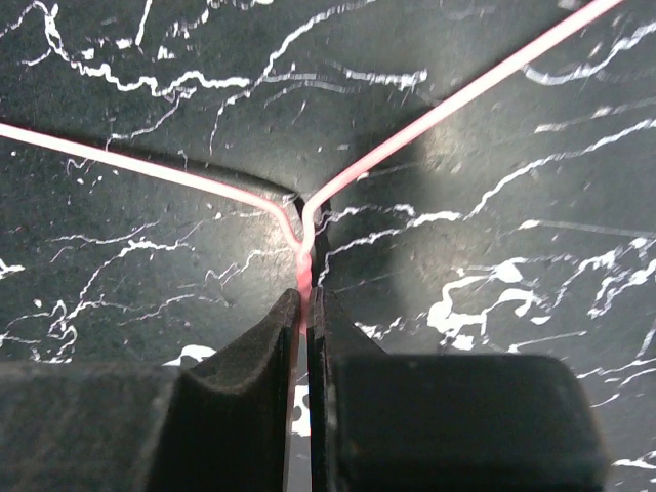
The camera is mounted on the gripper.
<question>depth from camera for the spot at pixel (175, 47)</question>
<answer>143 millimeters</answer>
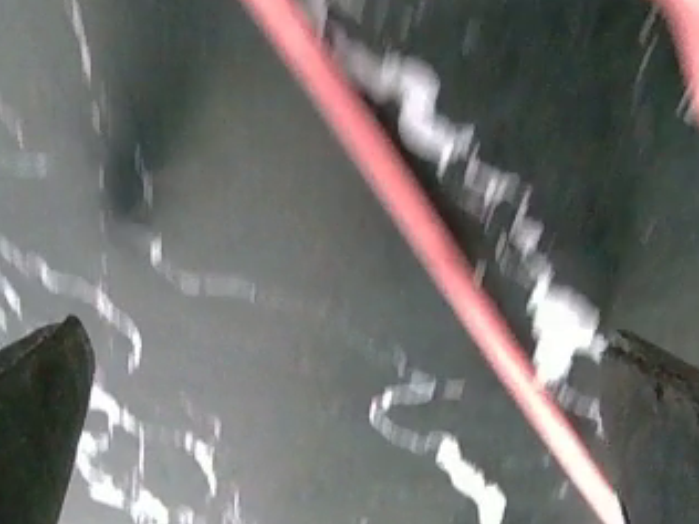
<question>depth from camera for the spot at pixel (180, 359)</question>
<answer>177 millimeters</answer>
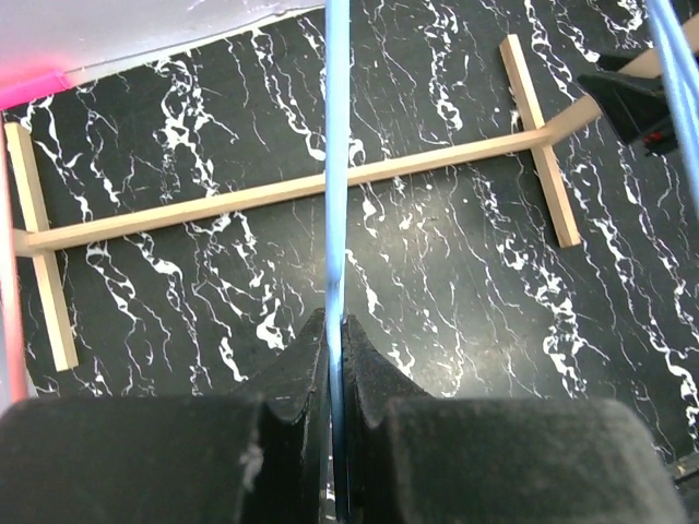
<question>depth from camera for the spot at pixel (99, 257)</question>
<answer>479 millimeters</answer>
